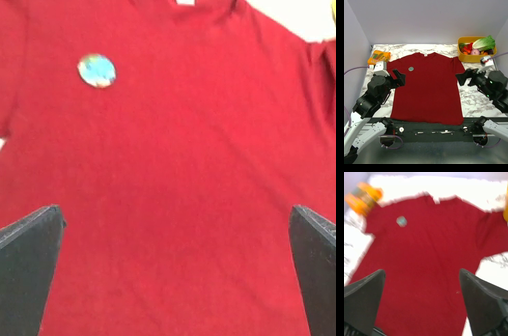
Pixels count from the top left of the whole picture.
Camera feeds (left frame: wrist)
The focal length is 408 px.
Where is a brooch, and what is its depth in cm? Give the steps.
Location: (97, 70)
Edge pixels: (78, 70), (115, 70)
Size in pixels = 115 − 78 = 37 px
Actual size ≈ 4.5 cm
Depth = focal length × actual size ÷ size in pixels = 408 × 4.5 ÷ 37 = 49.6 cm
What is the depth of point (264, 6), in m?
0.66
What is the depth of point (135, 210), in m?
0.46
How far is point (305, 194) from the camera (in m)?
0.56
